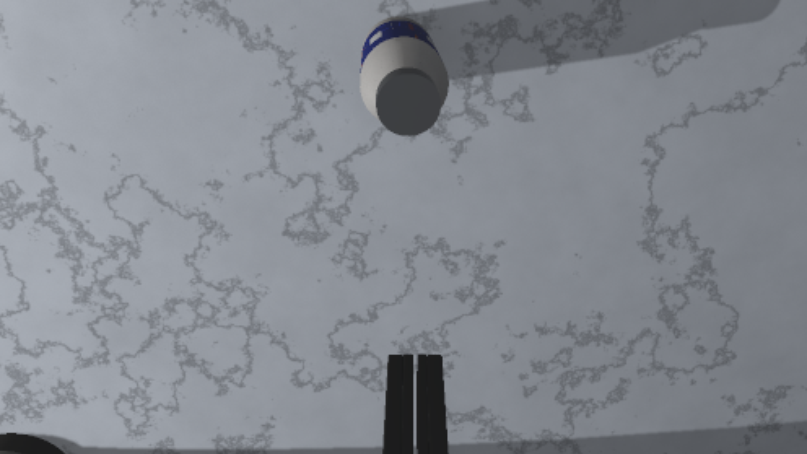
From the current fingertip position, the bottle is reached by moving 0.5 cm to the left, 3.6 cm up and 15.0 cm forward.
Moving straight along its axis, the tool tip reaches the level of the surface at x=695, y=305 after 28.4 cm.
Measured from the camera, the surface at x=783, y=158 is 44.2 cm away.
The lateral offset of the surface at x=695, y=305 from the gripper fingertips is 21.9 cm to the right.
To reach the surface at x=783, y=158, the hand has to go right.
